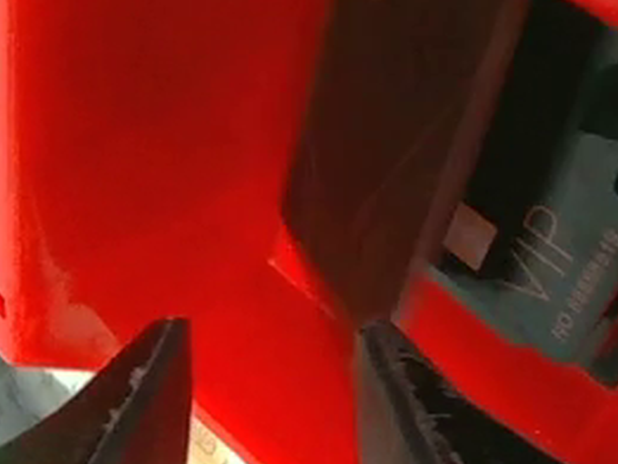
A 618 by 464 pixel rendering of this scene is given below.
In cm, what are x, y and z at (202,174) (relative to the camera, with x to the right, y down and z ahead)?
(-2.2, -1.2, 20.7)

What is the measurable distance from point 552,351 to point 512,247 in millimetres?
19

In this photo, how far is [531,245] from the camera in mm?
170

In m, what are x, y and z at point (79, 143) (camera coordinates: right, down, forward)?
(-0.040, -0.016, 0.178)

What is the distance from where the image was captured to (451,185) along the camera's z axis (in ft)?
0.568

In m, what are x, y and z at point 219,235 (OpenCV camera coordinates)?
(-0.020, 0.001, 0.224)

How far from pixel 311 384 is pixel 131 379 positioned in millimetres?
123

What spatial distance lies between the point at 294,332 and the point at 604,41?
0.120 m

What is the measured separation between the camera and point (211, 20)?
0.586ft

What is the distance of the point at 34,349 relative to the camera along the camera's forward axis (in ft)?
0.676

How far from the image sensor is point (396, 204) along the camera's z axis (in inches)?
7.17

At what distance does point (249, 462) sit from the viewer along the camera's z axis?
22.5 centimetres

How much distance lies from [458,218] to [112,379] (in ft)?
0.266

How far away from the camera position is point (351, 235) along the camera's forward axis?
195mm

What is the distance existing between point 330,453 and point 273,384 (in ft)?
0.069

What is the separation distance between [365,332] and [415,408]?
1.26 inches

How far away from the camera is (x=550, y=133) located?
158mm

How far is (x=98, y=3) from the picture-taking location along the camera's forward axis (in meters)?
0.160
